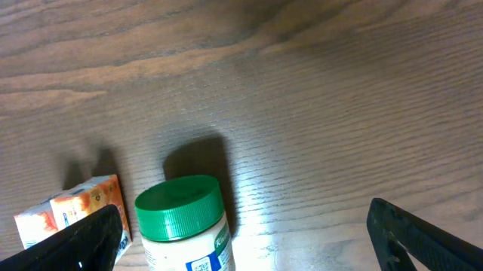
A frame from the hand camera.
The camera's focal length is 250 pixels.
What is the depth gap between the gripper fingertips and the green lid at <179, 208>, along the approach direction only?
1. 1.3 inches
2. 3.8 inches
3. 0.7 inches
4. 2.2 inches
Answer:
4. 2.2 inches
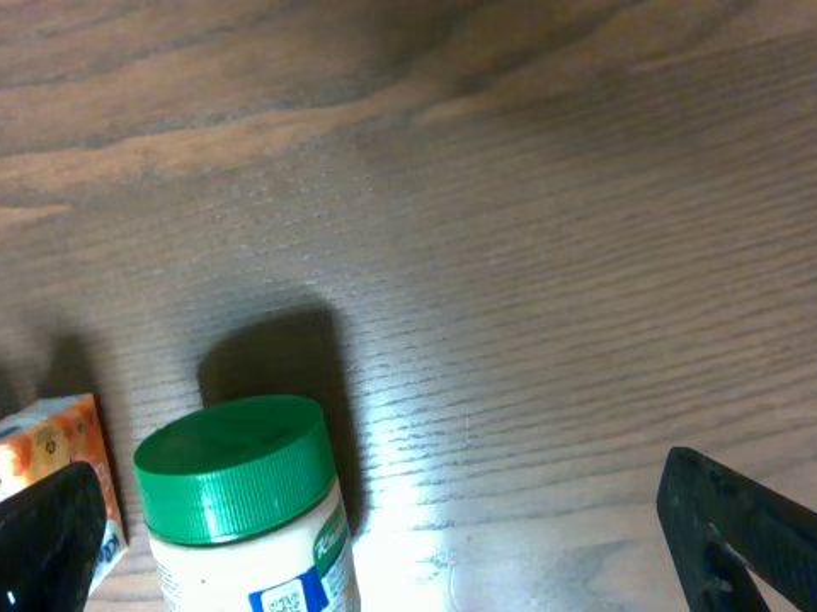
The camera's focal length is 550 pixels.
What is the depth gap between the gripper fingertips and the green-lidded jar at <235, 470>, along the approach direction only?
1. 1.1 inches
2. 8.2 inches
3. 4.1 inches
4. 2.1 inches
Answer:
4. 2.1 inches
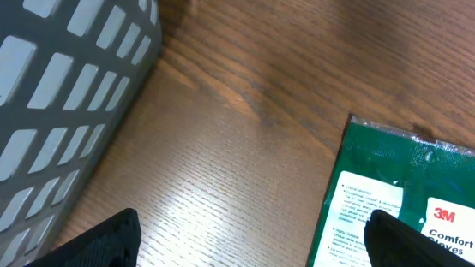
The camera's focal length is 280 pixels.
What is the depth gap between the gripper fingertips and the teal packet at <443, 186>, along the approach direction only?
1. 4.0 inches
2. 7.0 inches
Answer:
1. 4.0 inches
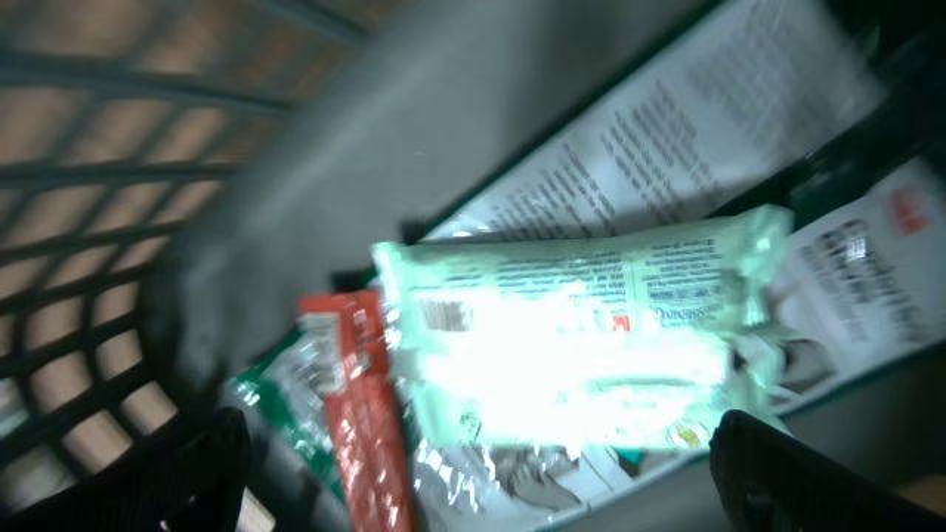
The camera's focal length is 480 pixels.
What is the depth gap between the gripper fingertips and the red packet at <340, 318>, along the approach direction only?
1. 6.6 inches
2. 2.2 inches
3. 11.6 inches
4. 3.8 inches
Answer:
4. 3.8 inches
